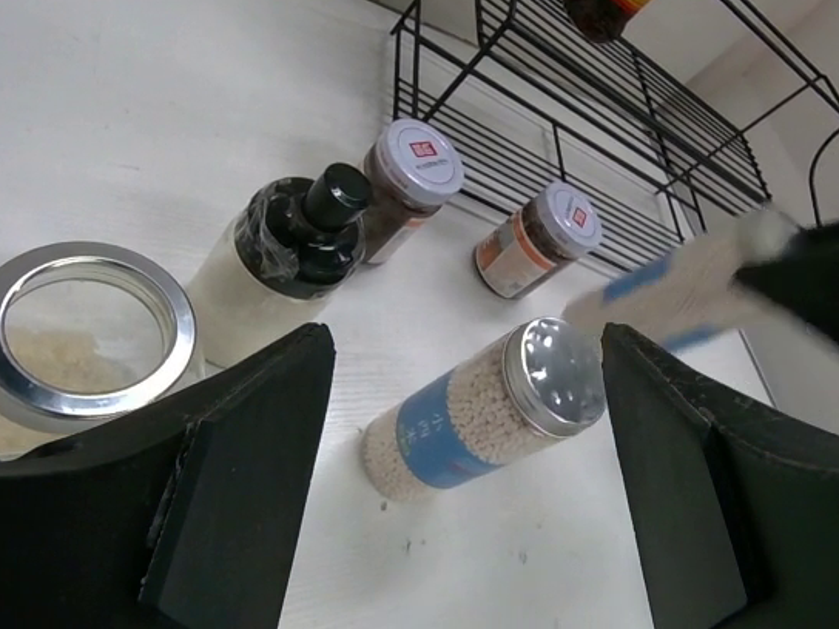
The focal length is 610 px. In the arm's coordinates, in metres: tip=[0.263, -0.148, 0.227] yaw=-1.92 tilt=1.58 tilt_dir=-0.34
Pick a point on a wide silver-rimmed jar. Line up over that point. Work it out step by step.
Wide silver-rimmed jar: at (96, 336)
Going straight down, the gripper lands at: (195, 541)
Error right in the picture ~ -0.074 m
Error up in the picture ~ 0.036 m
Picture right, in the arm's axes = (cos(yaw), sin(yaw)) = (cos(-1.92), sin(-1.92)) = (-0.342, -0.940)
Picture up, in the arm's axes = (-sin(yaw), cos(yaw)) = (0.940, -0.342)
Move = error right * picture right + error up * picture up = -0.074 * (-0.342, -0.940) + 0.036 * (0.940, -0.342) = (0.059, 0.057) m
Goal = tip + move = (0.263, -0.148) + (0.059, 0.057) = (0.322, -0.091) m
Length of the move = sqrt(0.059**2 + 0.057**2) = 0.082 m
Lined up before the move (within 0.02 m)? 0.082 >= 0.02, so no
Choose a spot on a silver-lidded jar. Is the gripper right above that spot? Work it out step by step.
Silver-lidded jar: at (528, 392)
Going straight down, the gripper lands at: (195, 541)
Error right in the picture ~ 0.088 m
Error up in the picture ~ 0.046 m
Picture right, in the arm's axes = (cos(yaw), sin(yaw)) = (cos(-1.92), sin(-1.92)) = (-0.342, -0.940)
Picture up, in the arm's axes = (-sin(yaw), cos(yaw)) = (0.940, -0.342)
Move = error right * picture right + error up * picture up = 0.088 * (-0.342, -0.940) + 0.046 * (0.940, -0.342) = (0.013, -0.098) m
Goal = tip + move = (0.263, -0.148) + (0.013, -0.098) = (0.276, -0.246) m
Length of the move = sqrt(0.013**2 + (-0.098)**2) = 0.099 m
Lined up (within 0.02 m)? 0.099 >= 0.02, so no
